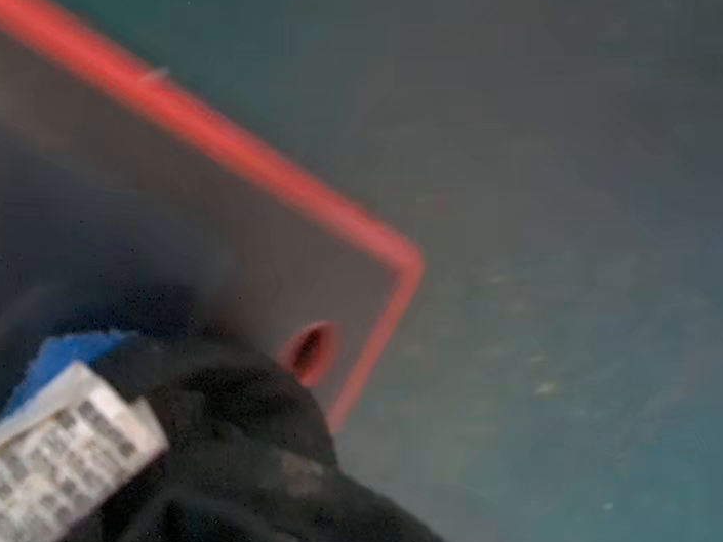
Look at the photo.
Query: need distance point [188, 283] to point [250, 202]
I need it in centimetres. Format: JSON
Result: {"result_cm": 1.4}
Query: What's the distance between point [467, 172] and point [166, 130]? I need it in centimetres. Format: JSON
Result: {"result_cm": 4.9}
Query: Checking: how far is point [250, 202] from my camera right now? I need it in centimetres. Format: JSON
Result: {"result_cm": 9.8}
Query: how far away is point [166, 130] from the camera in this shot
I need it in centimetres. Format: JSON
Result: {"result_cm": 8.9}
Query: Less than 5 cm between the lens and point [563, 172]? Format: JSON
Result: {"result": false}
Query: Please compare point [188, 283] and point [610, 180] and say which is nearer to the camera. Format: JSON
Result: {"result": "point [188, 283]"}
